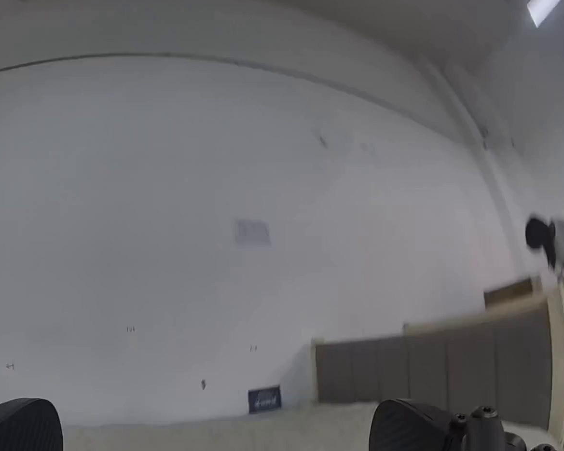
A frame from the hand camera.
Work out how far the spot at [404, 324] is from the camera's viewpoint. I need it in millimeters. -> It's 1856mm away.
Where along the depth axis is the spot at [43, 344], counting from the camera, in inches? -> Looks like 32.7in.
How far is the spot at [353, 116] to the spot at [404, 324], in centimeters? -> Looks like 211.0cm.
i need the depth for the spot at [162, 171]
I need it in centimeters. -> The spot at [162, 171] sits about 153.6cm away.
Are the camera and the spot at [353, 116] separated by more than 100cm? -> Yes.
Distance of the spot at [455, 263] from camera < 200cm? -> No.
